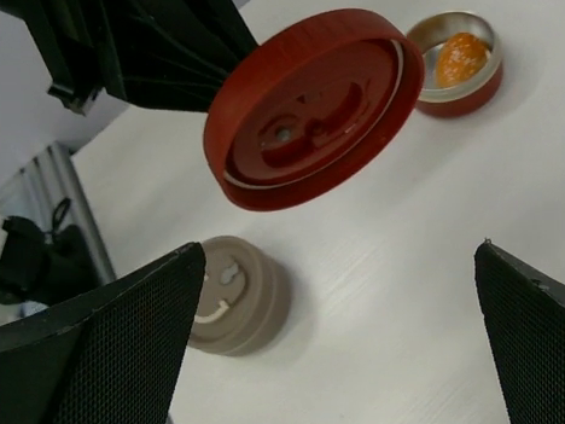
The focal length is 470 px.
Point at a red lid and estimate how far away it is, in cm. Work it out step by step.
Pixel: (313, 105)
Edges: (215, 175), (406, 39)
Apparent size = √((406 - 215)² + (175 - 39)²) = 234 px
Physical size ≈ 10.3 cm
Distance from the camera = focal length · physical size / apparent size = 470 · 10.3 / 234 = 20.7 cm
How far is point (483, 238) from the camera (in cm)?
45.5
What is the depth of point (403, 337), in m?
0.442
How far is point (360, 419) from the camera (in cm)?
42.4
